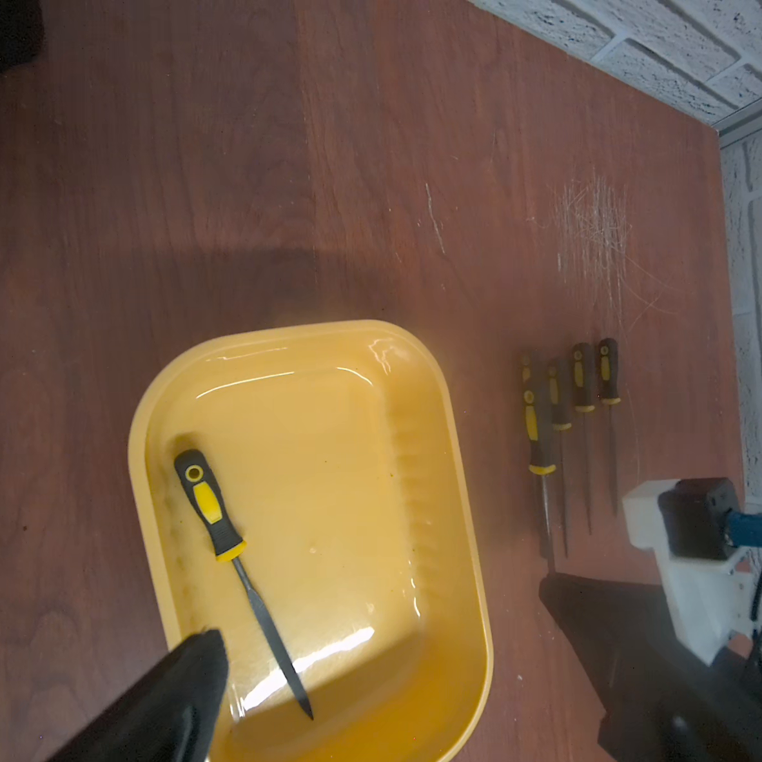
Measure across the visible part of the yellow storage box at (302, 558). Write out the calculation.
Physical size ≈ 16.7 cm
Opposite edges: (154, 585), (473, 529)
Size in pixels = √((473 - 154)² + (585 - 529)²) = 324 px
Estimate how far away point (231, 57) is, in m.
0.27
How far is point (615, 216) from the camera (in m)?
0.47
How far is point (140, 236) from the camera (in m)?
0.24
